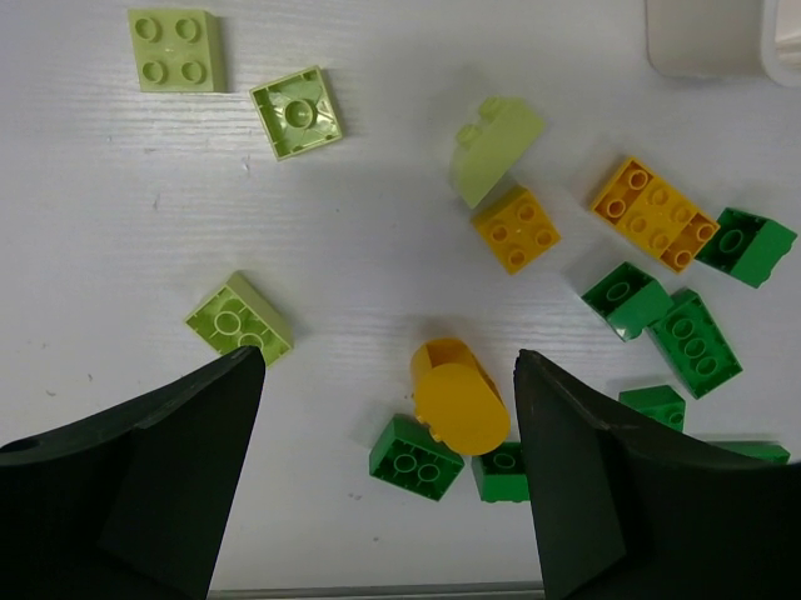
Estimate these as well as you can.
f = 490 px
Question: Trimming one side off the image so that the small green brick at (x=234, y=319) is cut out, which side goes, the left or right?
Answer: left

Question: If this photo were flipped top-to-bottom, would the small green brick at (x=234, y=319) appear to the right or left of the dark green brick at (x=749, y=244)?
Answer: left

